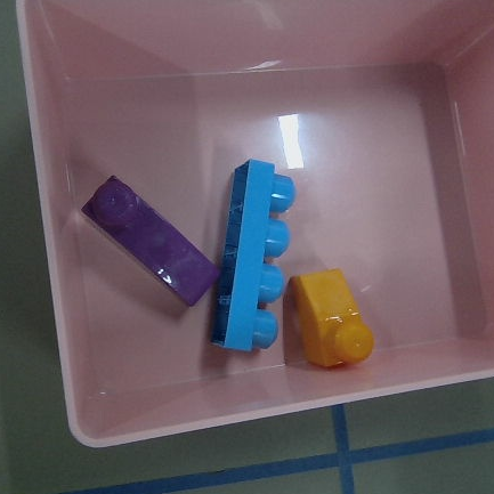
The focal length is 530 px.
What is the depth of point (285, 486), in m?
0.378
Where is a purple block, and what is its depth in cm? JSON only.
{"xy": [114, 207], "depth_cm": 31.6}
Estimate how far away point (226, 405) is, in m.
0.299
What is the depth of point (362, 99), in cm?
41.2
